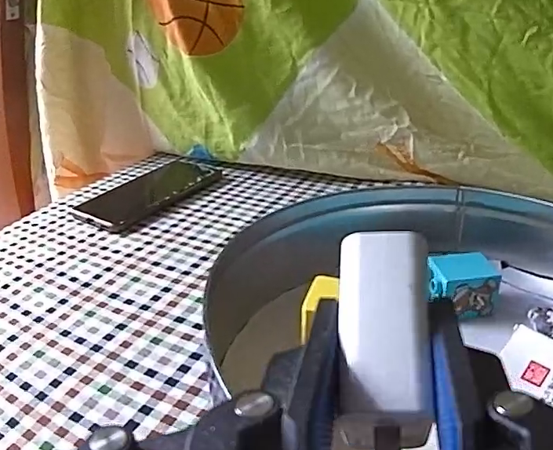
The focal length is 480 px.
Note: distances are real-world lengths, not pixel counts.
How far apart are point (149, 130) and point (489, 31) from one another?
15.98 inches

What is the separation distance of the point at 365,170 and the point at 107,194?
271 millimetres

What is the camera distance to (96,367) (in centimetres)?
25.1

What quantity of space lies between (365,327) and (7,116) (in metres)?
0.66

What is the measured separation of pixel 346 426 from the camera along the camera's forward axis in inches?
3.86

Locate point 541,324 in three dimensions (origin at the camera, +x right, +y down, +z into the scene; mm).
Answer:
(139, 56, 225)

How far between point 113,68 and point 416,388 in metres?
0.57

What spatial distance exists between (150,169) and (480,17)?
390mm

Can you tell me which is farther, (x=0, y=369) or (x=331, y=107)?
(x=331, y=107)

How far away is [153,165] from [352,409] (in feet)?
1.64

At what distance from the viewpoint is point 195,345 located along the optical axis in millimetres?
272

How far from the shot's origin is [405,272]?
0.11m

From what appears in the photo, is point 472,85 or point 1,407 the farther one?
point 472,85

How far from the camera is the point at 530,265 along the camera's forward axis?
12.15 inches

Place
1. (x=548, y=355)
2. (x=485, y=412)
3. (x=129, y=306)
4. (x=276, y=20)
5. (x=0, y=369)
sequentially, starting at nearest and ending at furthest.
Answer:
(x=485, y=412) → (x=548, y=355) → (x=0, y=369) → (x=129, y=306) → (x=276, y=20)

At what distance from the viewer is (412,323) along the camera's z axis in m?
0.10

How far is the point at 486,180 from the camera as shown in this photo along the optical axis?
46.8 centimetres

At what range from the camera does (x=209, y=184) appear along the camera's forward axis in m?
0.50

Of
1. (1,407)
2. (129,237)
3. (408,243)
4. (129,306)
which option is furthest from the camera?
(129,237)

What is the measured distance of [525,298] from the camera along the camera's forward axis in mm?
290

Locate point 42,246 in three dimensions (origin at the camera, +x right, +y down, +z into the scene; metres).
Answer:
(-0.202, 0.020, 0.376)

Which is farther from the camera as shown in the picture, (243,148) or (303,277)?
(243,148)

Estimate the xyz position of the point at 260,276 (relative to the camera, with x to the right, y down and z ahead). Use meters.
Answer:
(-0.010, 0.030, 0.282)
